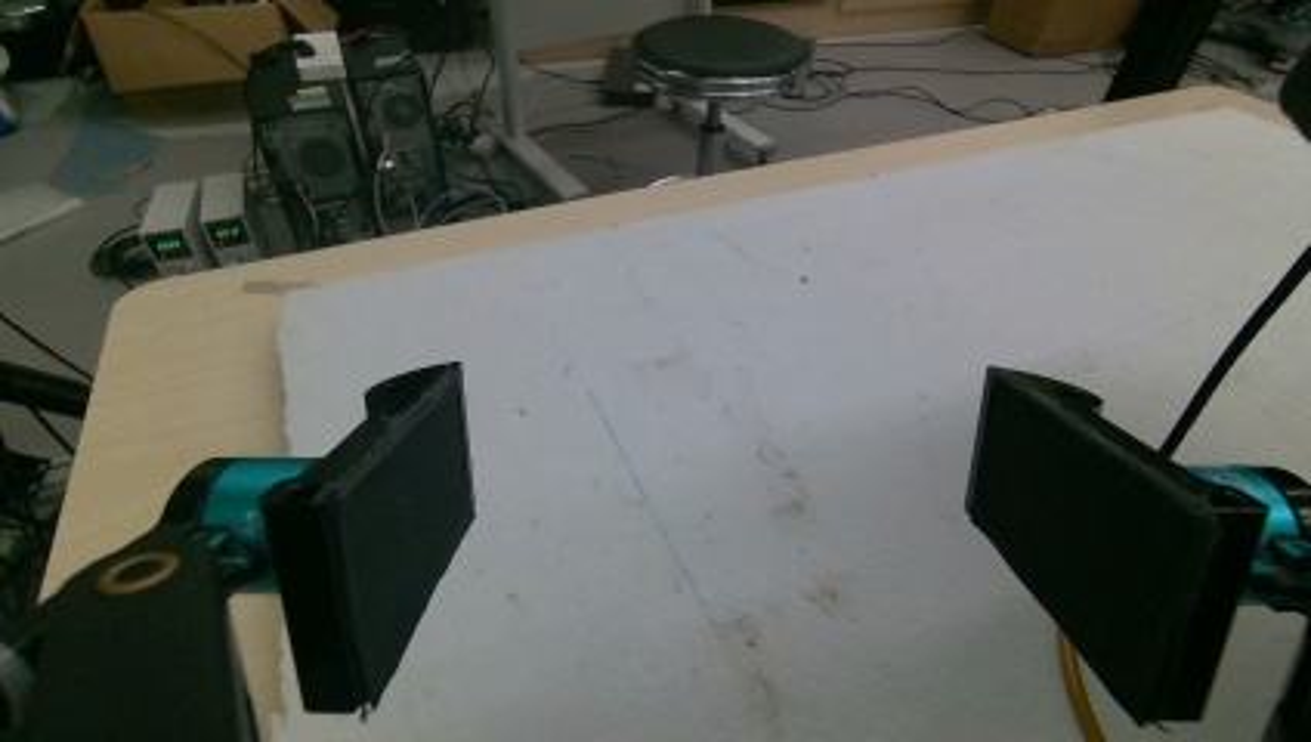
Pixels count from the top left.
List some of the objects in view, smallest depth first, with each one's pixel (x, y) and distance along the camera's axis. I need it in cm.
round black stool: [712, 60], 111.4 cm
black computer tower: [304, 134], 128.5 cm
black computer tower: [397, 128], 152.8 cm
cardboard box: [162, 44], 196.1 cm

